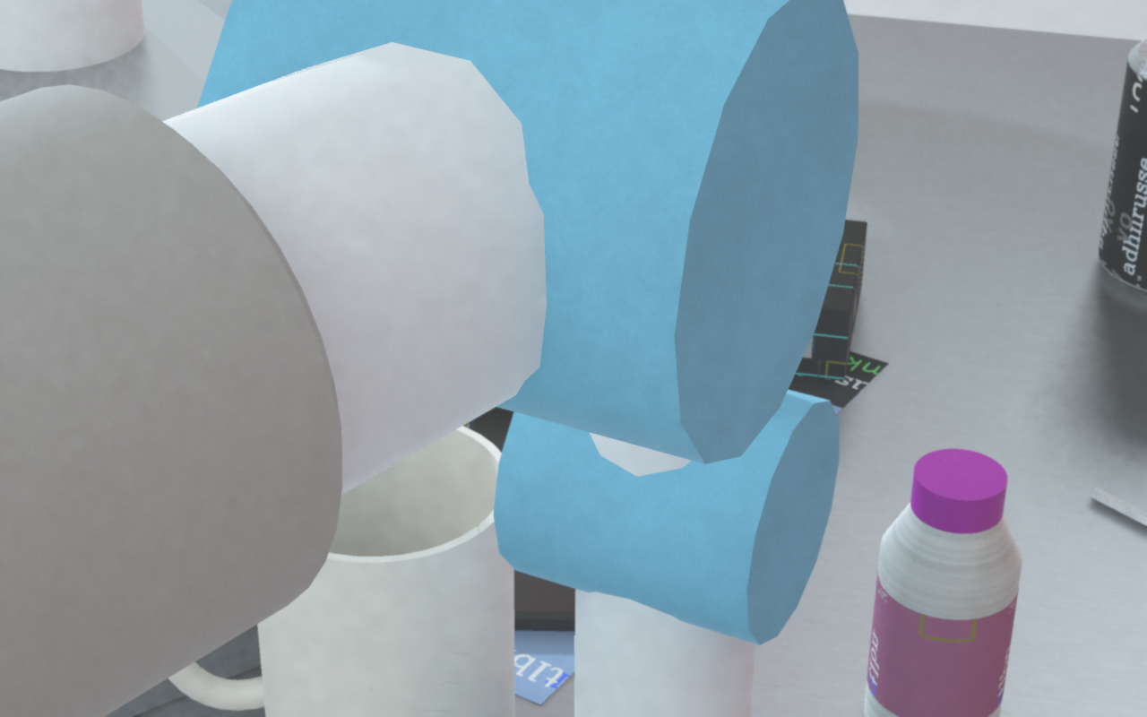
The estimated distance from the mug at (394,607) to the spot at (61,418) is 0.43 m.
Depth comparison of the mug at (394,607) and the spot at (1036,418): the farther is the spot at (1036,418).
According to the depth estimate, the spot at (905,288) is 1.00 m from the camera.
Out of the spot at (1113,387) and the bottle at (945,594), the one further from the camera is the spot at (1113,387).
